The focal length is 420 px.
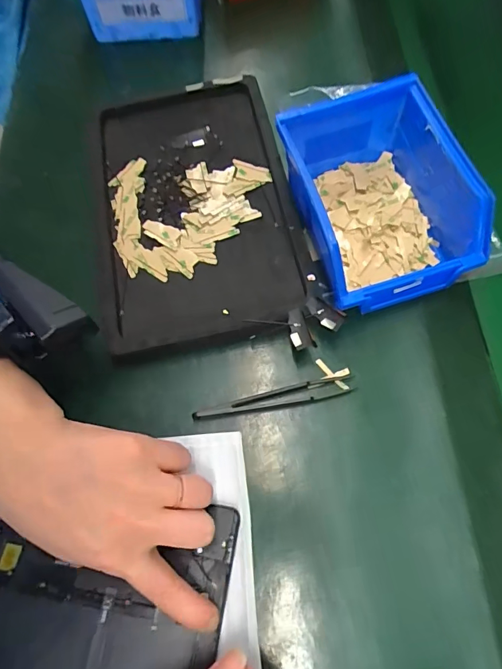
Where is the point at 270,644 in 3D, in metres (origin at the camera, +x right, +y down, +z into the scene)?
(0.011, 0.178, 0.243)

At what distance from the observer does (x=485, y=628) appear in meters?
0.243

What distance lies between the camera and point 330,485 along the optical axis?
27.6cm

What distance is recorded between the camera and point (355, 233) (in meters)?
0.325

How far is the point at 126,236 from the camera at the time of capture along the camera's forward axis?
0.345 metres

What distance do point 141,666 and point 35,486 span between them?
0.125 meters

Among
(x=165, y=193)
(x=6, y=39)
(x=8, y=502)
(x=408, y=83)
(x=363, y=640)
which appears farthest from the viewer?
(x=6, y=39)

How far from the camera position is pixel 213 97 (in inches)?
16.45

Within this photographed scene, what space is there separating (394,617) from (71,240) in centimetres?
37.2

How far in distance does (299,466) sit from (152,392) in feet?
0.385

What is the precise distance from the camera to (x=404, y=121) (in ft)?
1.070

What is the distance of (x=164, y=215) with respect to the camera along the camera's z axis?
353 millimetres

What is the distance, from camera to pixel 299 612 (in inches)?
9.88

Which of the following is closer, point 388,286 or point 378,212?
point 388,286

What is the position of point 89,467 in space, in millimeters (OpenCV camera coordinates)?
(-84, 70, 222)

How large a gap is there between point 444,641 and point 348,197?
0.303 meters

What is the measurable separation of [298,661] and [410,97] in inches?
14.60

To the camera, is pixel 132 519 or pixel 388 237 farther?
pixel 388 237

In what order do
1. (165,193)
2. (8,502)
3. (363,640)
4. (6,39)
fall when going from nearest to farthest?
(8,502) → (363,640) → (165,193) → (6,39)

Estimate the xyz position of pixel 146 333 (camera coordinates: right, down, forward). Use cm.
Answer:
(-7.4, -0.1, 30.2)

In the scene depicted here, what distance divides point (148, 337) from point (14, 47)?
64.9 cm

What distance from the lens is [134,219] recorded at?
1.152 ft

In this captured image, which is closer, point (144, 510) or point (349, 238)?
point (144, 510)
